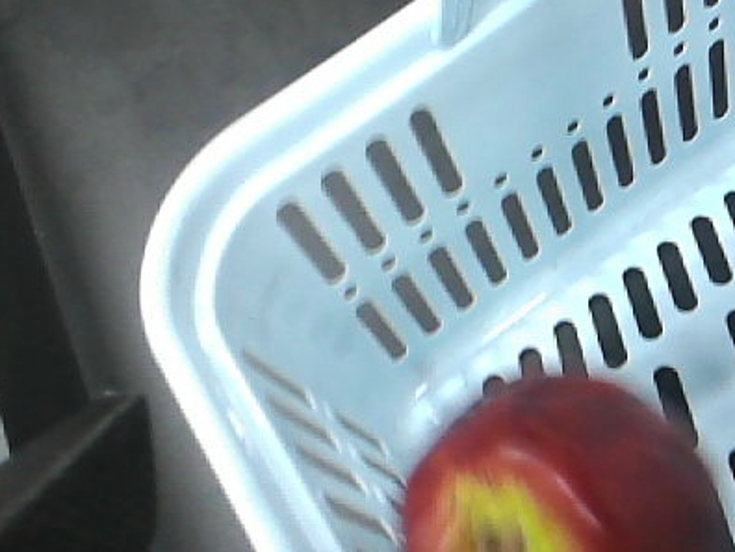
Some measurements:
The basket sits 28.7 cm from the gripper's fingertips.
